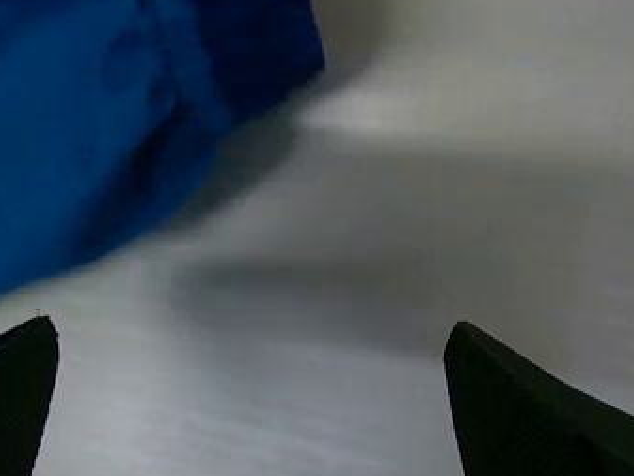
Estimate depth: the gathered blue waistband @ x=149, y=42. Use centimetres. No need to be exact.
The depth is 12 cm.

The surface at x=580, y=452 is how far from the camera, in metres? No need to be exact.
0.09 m.

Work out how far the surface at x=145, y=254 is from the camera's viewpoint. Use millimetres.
About 175 mm from the camera.

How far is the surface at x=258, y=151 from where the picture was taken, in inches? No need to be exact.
Around 6 in.

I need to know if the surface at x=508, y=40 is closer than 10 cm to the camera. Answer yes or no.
No.

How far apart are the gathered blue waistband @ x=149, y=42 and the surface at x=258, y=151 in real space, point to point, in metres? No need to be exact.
Just about 0.05 m.

